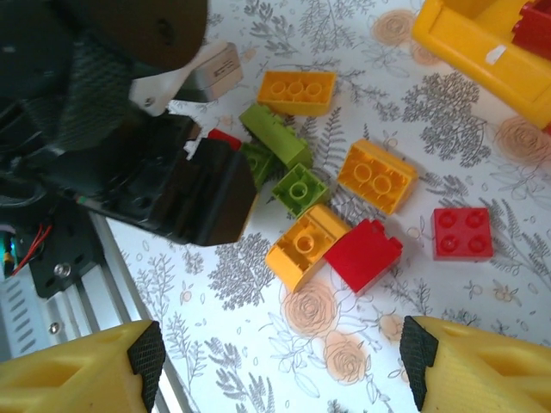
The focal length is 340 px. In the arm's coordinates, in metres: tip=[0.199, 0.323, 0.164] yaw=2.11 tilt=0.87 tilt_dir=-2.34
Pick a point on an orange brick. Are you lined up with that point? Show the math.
Orange brick: pixel (306, 245)
Spot straight below the gripper: (345, 338)
Error right in the image: about -0.020 m
Error up in the image: about 0.061 m
Image right, in the arm's axes = (cos(yaw), sin(yaw)) = (cos(2.11), sin(2.11)) = (-0.513, 0.858)
Image up, in the arm's axes = (-sin(yaw), cos(yaw)) = (-0.858, -0.513)
Move = error right * image right + error up * image up = -0.020 * (-0.513, 0.858) + 0.061 * (-0.858, -0.513) = (-0.042, -0.048) m
New position = tip + move = (0.199, 0.323) + (-0.042, -0.048) = (0.157, 0.275) m
Length of the move = sqrt((-0.042)^2 + (-0.048)^2) = 0.064 m
Lined up (within 0.02 m)? 0.064 >= 0.02, so no
